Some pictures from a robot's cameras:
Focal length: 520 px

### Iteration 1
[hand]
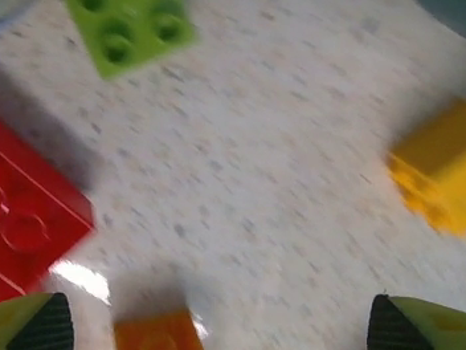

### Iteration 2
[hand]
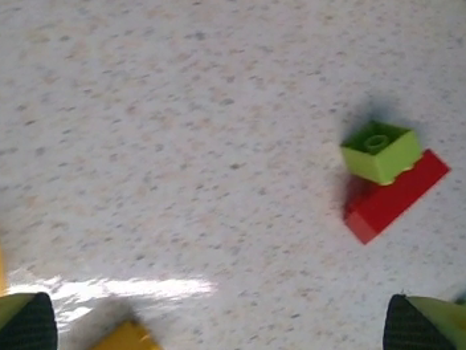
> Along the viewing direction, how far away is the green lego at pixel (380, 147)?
The camera sees the green lego at pixel (380, 147) at a depth of 302 millimetres.
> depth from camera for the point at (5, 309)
The distance from the camera to the point at (5, 309) comes out to 81 millimetres.
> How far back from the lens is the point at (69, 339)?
The z-distance from the camera to the point at (69, 339) is 268 millimetres.
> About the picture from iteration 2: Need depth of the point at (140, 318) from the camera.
The point at (140, 318) appears at a camera distance of 284 millimetres.
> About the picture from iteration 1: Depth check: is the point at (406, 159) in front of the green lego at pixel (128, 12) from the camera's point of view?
no
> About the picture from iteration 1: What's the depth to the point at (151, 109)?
The camera sees the point at (151, 109) at a depth of 177 millimetres.
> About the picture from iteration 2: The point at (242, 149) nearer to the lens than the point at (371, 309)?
yes
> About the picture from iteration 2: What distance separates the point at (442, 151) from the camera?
The distance from the camera to the point at (442, 151) comes out to 360 millimetres.
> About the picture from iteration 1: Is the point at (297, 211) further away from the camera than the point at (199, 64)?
yes
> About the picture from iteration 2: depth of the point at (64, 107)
The point at (64, 107) appears at a camera distance of 237 millimetres.
